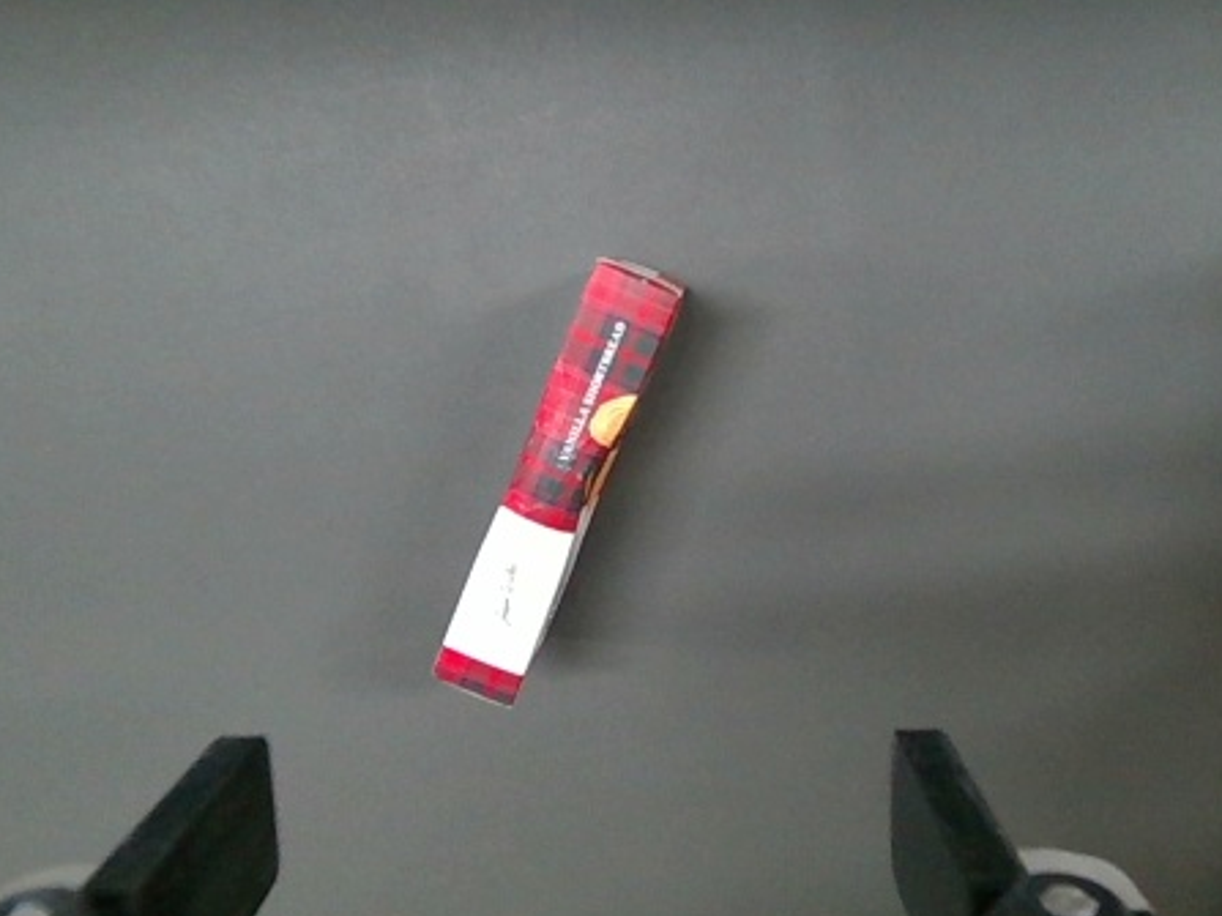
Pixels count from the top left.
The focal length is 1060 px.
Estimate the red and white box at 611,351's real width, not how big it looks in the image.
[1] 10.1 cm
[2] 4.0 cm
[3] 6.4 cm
2
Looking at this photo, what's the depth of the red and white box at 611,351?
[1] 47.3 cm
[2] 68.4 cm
1
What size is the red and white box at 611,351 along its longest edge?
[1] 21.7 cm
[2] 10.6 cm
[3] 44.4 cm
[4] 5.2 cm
1
